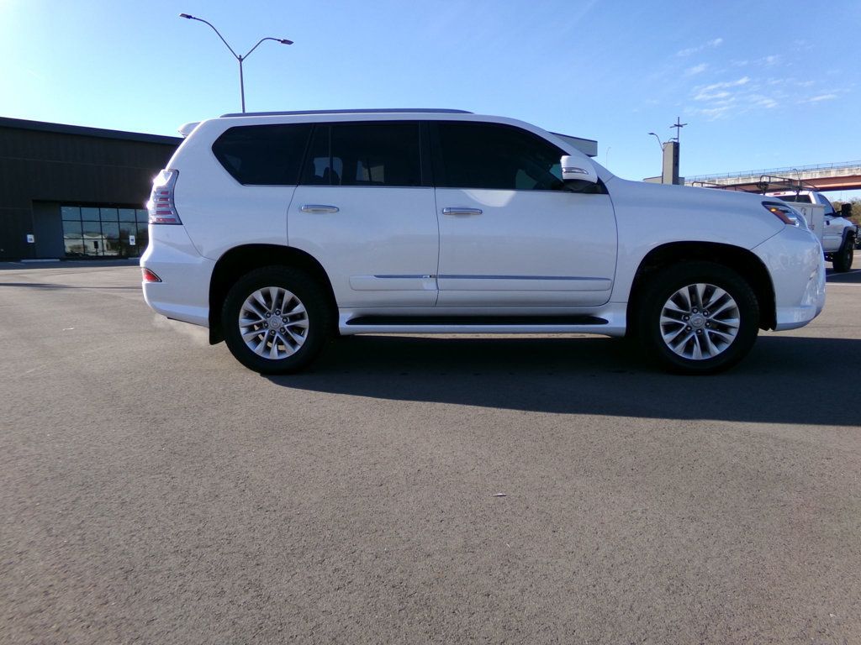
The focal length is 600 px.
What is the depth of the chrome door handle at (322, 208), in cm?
388.7
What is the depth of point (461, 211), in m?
3.815
